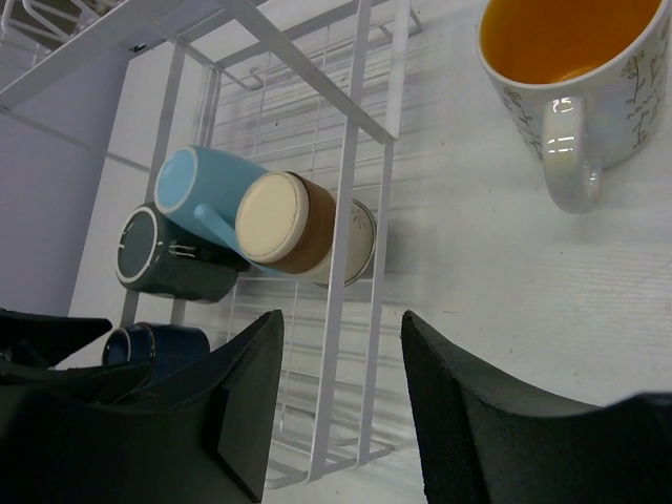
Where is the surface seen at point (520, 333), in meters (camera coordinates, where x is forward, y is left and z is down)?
(0.292, -0.125, 0.053)

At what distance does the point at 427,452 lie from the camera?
10.8 centimetres

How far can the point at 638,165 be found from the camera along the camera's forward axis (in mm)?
270

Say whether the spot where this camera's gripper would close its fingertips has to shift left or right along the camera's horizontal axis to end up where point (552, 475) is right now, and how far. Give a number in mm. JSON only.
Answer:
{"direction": "right", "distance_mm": 27}

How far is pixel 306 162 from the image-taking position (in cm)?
45.4

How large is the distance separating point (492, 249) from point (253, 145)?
331 mm

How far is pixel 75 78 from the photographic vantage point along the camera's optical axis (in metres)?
0.761

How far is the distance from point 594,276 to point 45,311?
0.847 m

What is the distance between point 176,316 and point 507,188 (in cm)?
35.8

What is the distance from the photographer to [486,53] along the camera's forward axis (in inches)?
8.68

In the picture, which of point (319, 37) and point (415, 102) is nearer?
point (415, 102)

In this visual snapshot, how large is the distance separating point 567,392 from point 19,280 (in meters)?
0.832

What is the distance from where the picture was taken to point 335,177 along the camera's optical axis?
0.426 m

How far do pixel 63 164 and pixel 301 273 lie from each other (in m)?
0.691

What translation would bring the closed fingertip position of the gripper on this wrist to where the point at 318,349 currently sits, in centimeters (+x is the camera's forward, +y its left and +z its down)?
(24.5, 2.3, 6.8)

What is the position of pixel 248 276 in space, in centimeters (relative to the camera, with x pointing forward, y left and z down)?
(47.0, 10.9, 2.0)

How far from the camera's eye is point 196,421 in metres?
0.061

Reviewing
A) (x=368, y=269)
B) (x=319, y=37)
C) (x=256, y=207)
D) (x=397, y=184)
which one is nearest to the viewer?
(x=256, y=207)

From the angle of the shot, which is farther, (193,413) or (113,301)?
(113,301)

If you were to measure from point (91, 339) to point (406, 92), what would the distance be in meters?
0.371

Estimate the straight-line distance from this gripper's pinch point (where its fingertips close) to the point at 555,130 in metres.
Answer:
0.143

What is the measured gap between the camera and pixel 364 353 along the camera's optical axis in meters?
0.364

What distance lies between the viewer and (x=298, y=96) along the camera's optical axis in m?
0.483

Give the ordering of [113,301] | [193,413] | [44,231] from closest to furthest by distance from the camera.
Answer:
[193,413]
[113,301]
[44,231]

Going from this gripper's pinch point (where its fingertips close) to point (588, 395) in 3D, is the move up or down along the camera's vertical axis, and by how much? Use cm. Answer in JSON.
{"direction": "down", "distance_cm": 7.0}

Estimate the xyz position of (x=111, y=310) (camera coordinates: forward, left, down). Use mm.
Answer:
(641, 364, 81)

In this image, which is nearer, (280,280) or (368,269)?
(368,269)
